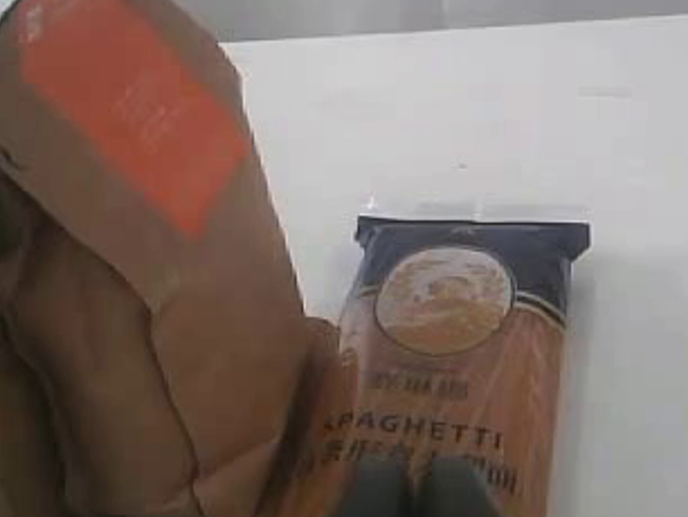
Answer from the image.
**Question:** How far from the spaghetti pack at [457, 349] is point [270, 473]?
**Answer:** 8.1 cm

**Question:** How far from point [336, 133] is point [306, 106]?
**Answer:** 4.3 cm

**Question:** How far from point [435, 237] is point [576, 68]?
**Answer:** 23.0 cm

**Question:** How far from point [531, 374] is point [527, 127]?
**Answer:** 22.9 cm

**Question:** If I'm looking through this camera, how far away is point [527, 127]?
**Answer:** 59.4 cm

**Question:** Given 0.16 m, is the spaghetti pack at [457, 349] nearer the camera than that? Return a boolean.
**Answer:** false

